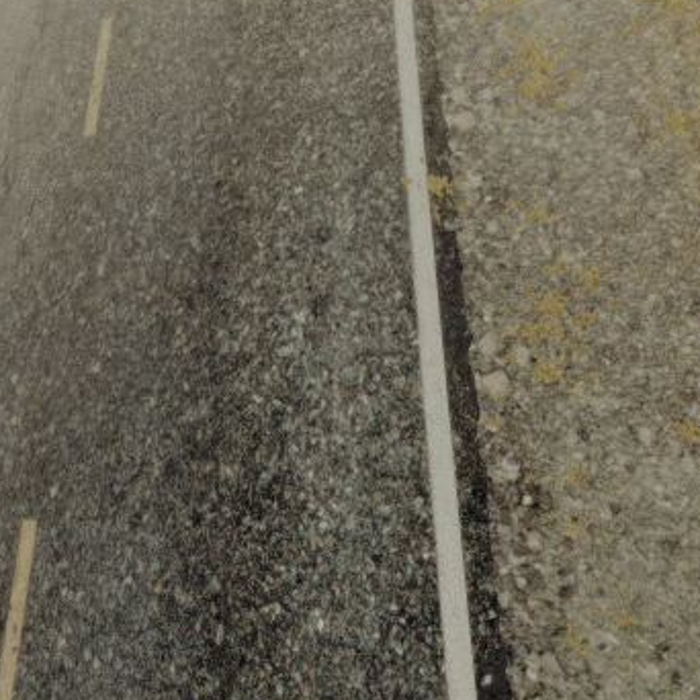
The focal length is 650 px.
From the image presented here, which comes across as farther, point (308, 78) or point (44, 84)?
point (44, 84)

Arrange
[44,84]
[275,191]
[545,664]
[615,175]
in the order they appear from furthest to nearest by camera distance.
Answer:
[44,84] → [275,191] → [615,175] → [545,664]

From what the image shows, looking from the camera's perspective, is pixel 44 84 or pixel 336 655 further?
pixel 44 84

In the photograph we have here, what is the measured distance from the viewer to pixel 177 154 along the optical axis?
6389 mm

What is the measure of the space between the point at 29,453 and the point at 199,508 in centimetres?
195

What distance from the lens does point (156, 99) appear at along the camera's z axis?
676cm

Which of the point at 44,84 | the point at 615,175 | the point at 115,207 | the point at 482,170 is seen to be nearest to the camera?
the point at 615,175

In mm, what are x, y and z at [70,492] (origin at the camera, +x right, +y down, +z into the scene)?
(-2428, 1208, 5615)

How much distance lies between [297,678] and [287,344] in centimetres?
236

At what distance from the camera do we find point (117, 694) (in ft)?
16.1

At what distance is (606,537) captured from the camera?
4326mm

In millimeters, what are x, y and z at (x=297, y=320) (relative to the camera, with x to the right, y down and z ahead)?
(-443, -264, 5353)

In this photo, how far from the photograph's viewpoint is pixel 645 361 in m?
4.53

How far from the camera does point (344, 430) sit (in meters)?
4.94

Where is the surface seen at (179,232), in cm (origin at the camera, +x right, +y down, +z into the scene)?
(-164, -114, 606)

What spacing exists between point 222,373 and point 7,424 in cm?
238

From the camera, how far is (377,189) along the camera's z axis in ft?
18.0

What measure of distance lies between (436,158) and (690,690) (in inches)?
157

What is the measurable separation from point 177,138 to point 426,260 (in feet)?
10.1

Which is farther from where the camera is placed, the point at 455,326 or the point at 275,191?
the point at 275,191

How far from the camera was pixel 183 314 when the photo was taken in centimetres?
575

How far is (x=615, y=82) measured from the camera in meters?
5.18

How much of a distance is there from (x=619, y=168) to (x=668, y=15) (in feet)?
4.60
